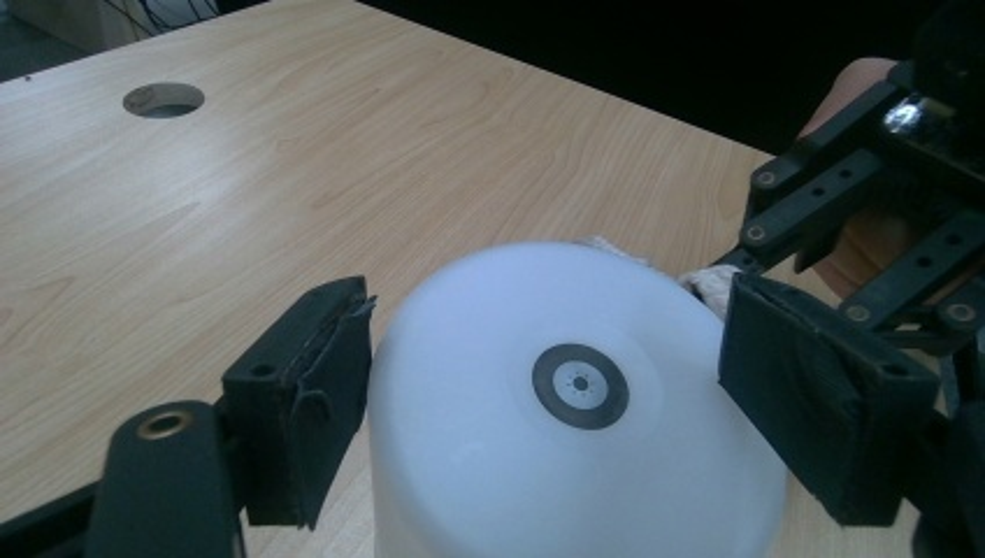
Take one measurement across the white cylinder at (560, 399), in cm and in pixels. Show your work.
Real size ≈ 6.2 cm
Endpoints: (370, 399), (728, 399)
Size in pixels = 728 - 370 = 358 px
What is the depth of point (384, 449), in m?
0.08
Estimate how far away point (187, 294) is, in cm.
24.3
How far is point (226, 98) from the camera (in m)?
0.36
